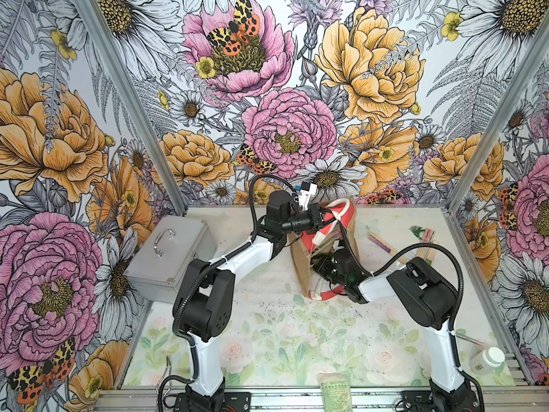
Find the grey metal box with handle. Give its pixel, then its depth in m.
(180, 239), 0.925 m
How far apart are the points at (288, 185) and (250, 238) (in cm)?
25.2
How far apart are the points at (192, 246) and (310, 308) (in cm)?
43.0
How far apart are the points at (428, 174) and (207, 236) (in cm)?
89.6
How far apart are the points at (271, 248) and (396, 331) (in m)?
0.499
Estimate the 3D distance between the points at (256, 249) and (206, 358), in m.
0.245
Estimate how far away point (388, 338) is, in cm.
87.6
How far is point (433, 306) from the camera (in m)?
0.558
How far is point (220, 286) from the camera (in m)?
0.516
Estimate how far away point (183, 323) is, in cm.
53.5
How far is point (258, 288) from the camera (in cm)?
98.5
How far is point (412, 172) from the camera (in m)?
1.149
